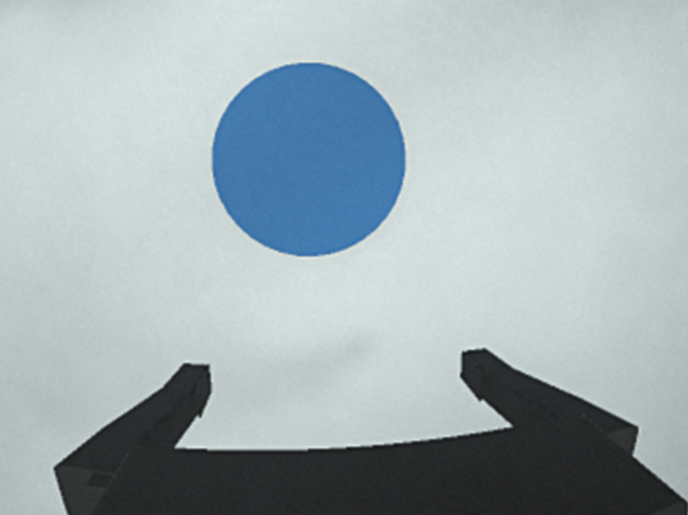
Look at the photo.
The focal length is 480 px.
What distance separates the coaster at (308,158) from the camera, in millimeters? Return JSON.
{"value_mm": 211}
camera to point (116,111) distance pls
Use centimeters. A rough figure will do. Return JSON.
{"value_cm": 20}
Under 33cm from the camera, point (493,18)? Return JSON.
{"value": true}
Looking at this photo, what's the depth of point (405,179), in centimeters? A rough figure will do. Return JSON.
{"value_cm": 22}
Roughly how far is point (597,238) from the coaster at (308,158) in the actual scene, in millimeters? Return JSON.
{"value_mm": 161}
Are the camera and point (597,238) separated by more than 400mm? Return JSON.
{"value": false}
